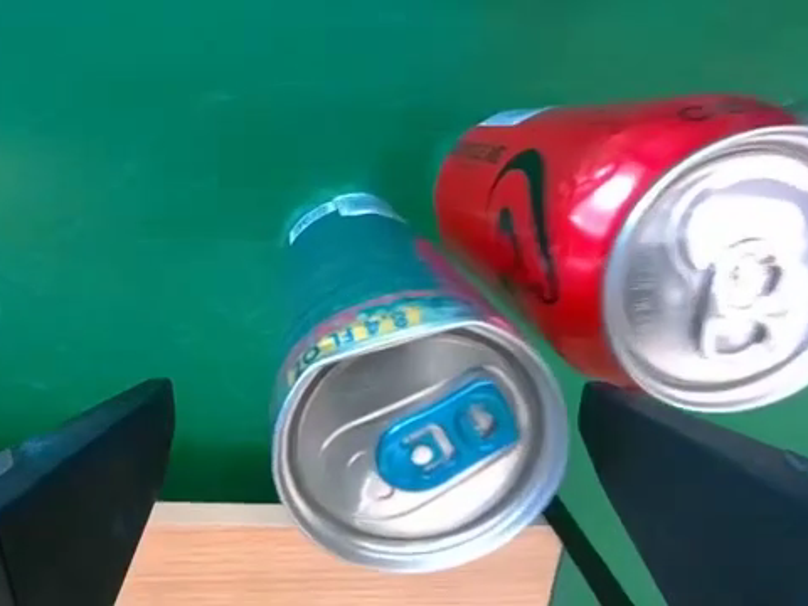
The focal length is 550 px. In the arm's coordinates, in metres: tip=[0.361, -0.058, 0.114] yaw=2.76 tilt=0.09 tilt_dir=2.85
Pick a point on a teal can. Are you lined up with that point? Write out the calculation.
Teal can: at (418, 446)
Going straight down, the gripper lands at: (380, 402)
Error right in the image ≈ 0.006 m
Error up in the image ≈ -0.004 m
Image right, in the arm's axes = (cos(yaw), sin(yaw)) = (cos(2.76), sin(2.76)) = (-0.928, 0.372)
Image up, in the arm's axes = (-sin(yaw), cos(yaw)) = (-0.372, -0.928)
Move = error right × image right + error up × image up = 0.006 × (-0.928, 0.372) + (-0.004) × (-0.372, -0.928) = (-0.004, 0.006) m
New position = tip + move = (0.361, -0.058) + (-0.004, 0.006) = (0.357, -0.052) m
Distance to move = √((-0.004)² + 0.006²) = 0.007 m
Lined up (within 0.02 m)? 0.007 < 0.02, so yes
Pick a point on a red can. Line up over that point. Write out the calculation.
Red can: at (628, 253)
Going straight down, the gripper lands at: (380, 402)
Error right in the image ≈ 0.045 m
Error up in the image ≈ 0.030 m
Image right, in the arm's axes = (cos(yaw), sin(yaw)) = (cos(2.76), sin(2.76)) = (-0.928, 0.372)
Image up, in the arm's axes = (-sin(yaw), cos(yaw)) = (-0.372, -0.928)
Move = error right × image right + error up × image up = 0.045 × (-0.928, 0.372) + 0.030 × (-0.372, -0.928) = (-0.053, -0.011) m
New position = tip + move = (0.361, -0.058) + (-0.053, -0.011) = (0.308, -0.069) m
Distance to move = √((-0.053)² + (-0.011)²) = 0.054 m
Lined up before the move (within 0.02 m)? 0.054 ≥ 0.02, so no
